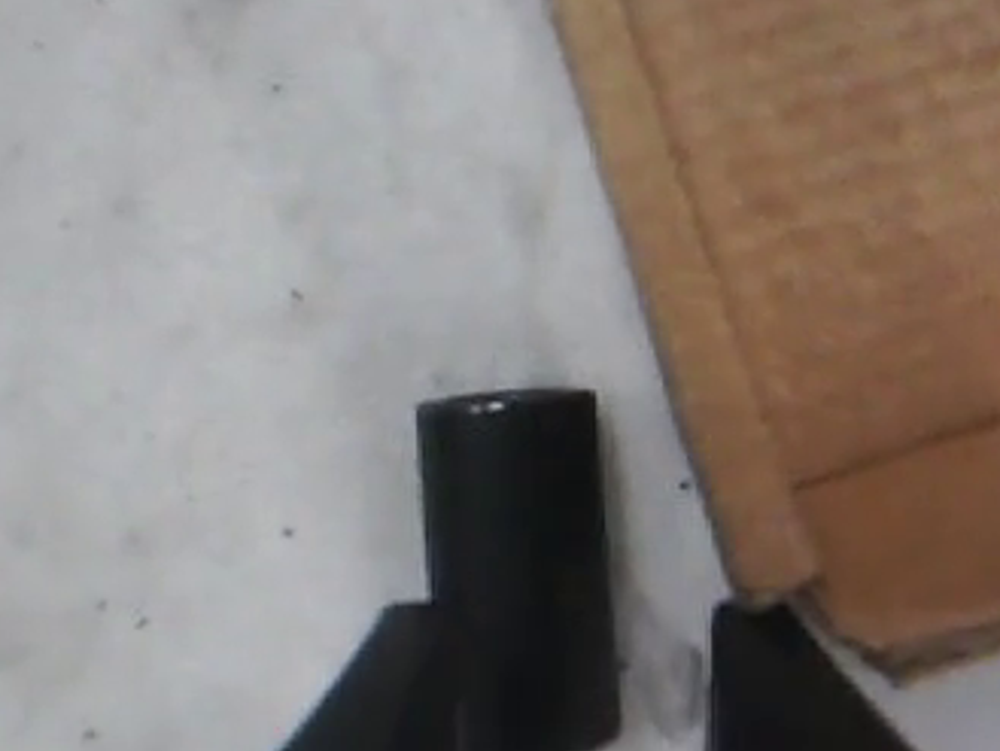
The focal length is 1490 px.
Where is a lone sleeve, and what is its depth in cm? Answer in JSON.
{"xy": [521, 579], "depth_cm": 13.5}
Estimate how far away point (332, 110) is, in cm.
15.0
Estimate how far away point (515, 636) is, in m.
0.135
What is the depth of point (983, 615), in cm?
11.8
